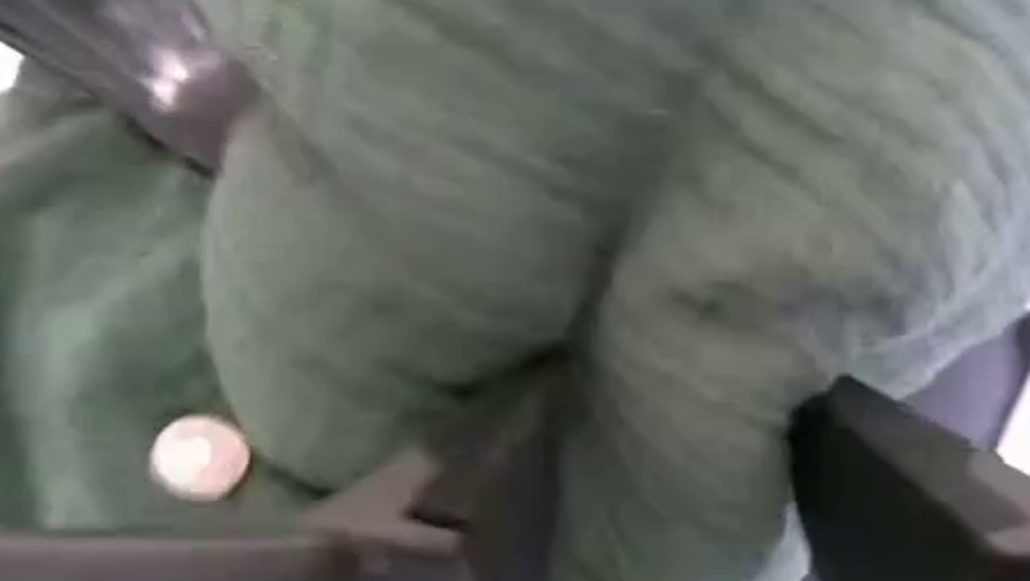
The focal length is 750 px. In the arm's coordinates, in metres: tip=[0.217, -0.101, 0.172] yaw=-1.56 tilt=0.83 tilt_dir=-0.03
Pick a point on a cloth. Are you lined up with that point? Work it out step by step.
Cloth: pixel (698, 125)
Where the gripper would land if lowered straight down: (667, 382)
Offset right in the image ≈ -0.002 m
Offset up in the image ≈ 0.014 m
Image right, in the arm's axes = (cos(yaw), sin(yaw)) = (cos(-1.56), sin(-1.56)) = (0.011, -1.000)
Image up, in the arm's axes = (-sin(yaw), cos(yaw)) = (1.000, 0.011)
Move = offset right · image right + offset up · image up = -0.002 · (0.011, -1.000) + 0.014 · (1.000, 0.011) = (0.014, 0.002) m
Goal = tip + move = (0.217, -0.101) + (0.014, 0.002) = (0.231, -0.099) m
Distance to move = √(0.014² + 0.002²) = 0.014 m
Lined up (within 0.02 m)? 0.014 < 0.02, so yes
